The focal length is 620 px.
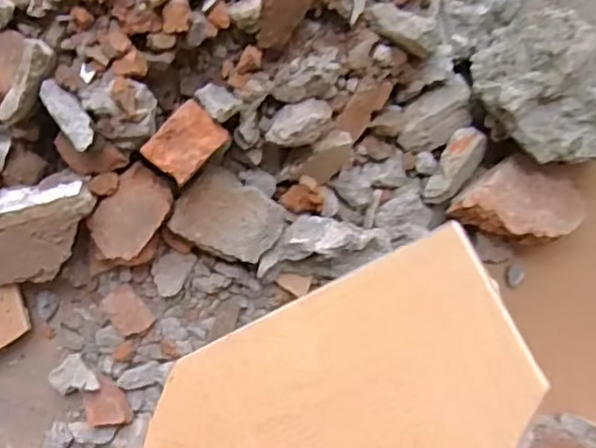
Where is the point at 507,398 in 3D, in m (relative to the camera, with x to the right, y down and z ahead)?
(0.125, 0.107, 0.390)

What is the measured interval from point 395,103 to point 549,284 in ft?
0.833

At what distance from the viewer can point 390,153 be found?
60.9 cm

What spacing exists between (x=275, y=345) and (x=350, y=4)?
27.2 cm

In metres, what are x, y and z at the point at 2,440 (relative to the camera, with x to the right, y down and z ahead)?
(-0.318, 0.233, 0.626)

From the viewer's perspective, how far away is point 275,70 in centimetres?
50.4

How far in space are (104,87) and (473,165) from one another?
0.343 meters

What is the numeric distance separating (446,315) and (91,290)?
1.158 ft

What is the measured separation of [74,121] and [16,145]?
91 mm

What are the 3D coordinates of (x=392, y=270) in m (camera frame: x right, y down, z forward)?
(0.066, 0.035, 0.460)

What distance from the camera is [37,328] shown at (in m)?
0.608

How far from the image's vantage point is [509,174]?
1.939 feet

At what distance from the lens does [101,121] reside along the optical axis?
48.7 centimetres

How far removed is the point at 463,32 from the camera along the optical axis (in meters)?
0.580

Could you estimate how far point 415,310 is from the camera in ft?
1.442

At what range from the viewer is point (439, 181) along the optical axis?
1.941 feet

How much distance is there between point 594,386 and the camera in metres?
0.684

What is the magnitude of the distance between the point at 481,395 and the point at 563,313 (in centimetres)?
32.7
